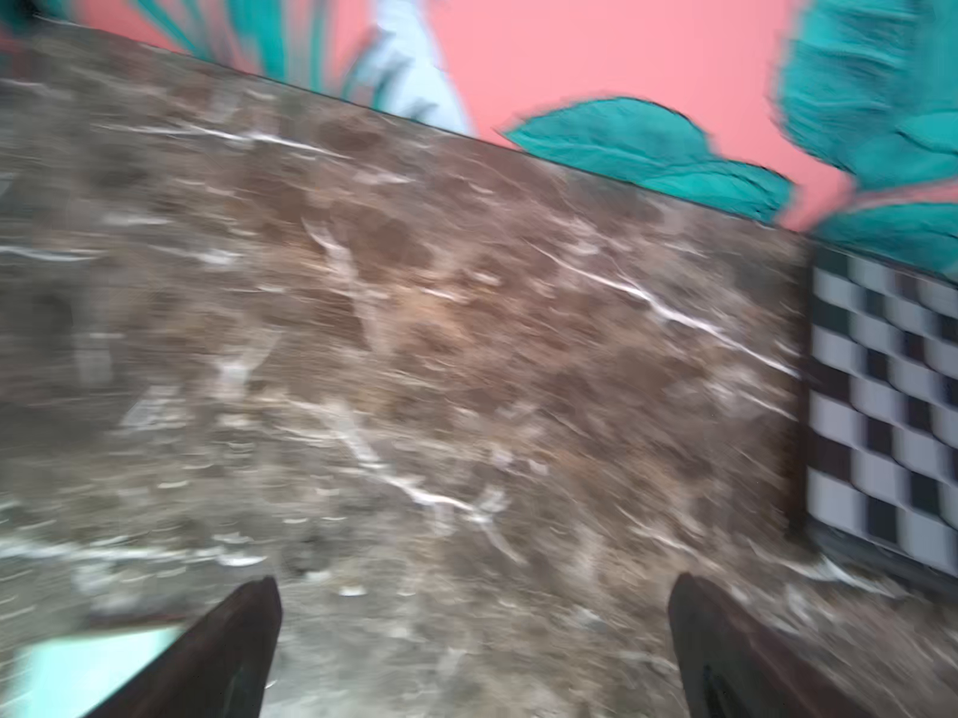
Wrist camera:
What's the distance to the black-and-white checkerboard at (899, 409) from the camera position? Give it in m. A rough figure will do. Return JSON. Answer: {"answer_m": 0.33}
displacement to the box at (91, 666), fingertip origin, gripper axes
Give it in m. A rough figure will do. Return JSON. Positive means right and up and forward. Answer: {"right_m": -0.25, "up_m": -0.19, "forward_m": 0.09}
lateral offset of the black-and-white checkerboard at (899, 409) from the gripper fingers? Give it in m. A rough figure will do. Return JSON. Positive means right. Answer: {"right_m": 0.35}
